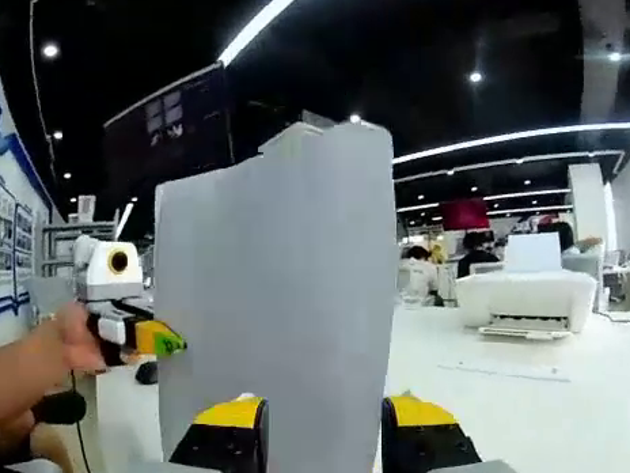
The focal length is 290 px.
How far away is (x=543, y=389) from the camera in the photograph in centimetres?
28.8

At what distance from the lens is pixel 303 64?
2511 mm

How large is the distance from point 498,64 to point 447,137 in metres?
1.676

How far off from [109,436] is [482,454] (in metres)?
0.464

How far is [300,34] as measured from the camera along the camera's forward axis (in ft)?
6.913

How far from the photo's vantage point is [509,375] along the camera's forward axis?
36.8cm

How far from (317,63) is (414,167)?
3157mm

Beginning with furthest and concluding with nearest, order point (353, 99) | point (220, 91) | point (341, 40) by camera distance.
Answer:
point (353, 99)
point (341, 40)
point (220, 91)

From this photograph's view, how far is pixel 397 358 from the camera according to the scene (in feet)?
1.829

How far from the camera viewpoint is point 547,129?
2.686 metres

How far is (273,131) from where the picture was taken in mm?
3391

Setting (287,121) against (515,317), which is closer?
(515,317)

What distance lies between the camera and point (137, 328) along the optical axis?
7.50 inches

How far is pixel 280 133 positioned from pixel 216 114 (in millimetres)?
2685

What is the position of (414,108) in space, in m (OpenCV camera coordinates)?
(1.214, -1.634, 3.171)

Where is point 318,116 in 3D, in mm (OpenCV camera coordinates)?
(33, -1480, 3298)

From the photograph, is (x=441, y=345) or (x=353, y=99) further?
(x=353, y=99)

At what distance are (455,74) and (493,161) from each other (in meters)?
2.486

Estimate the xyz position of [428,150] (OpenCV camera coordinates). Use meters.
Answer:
(1.700, -1.353, 3.994)

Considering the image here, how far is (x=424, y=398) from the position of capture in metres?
0.360

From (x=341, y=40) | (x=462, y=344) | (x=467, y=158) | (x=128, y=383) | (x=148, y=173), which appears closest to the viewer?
(x=128, y=383)

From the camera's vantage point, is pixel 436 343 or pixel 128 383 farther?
pixel 436 343

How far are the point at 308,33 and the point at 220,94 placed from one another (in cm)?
195.3
